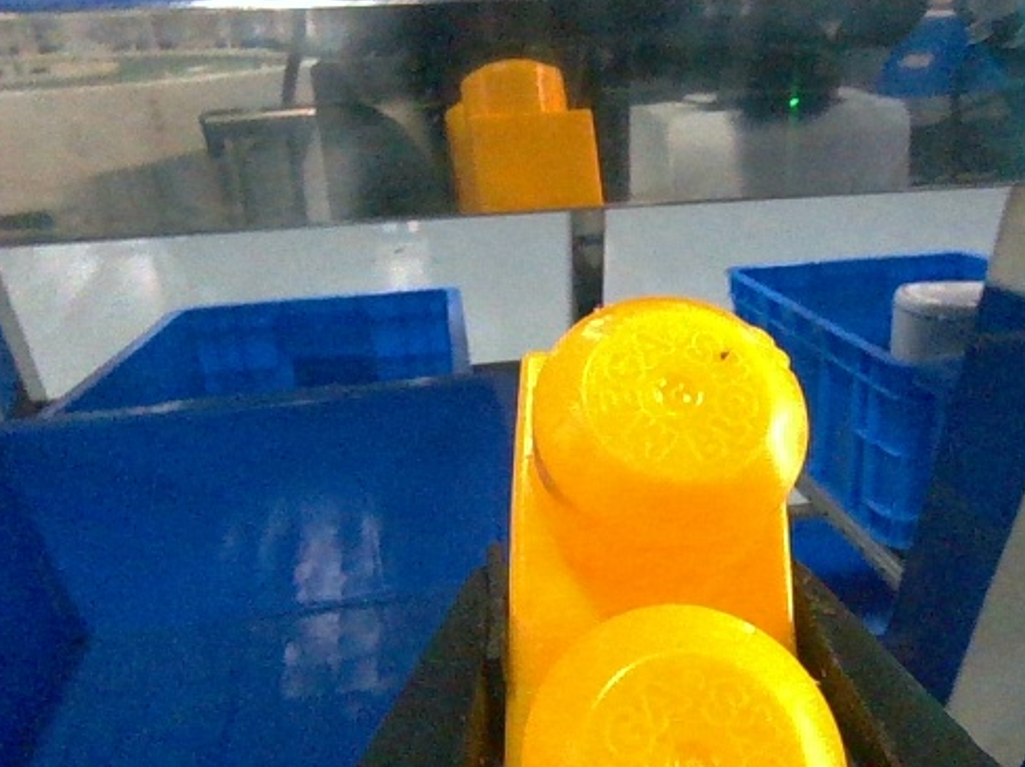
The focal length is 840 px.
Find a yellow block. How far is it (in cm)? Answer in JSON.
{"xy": [673, 753], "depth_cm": 6.4}
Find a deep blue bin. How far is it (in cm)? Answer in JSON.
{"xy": [258, 348], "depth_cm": 98.2}
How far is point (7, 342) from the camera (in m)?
0.90
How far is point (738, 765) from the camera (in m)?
0.06
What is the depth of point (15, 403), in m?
0.92
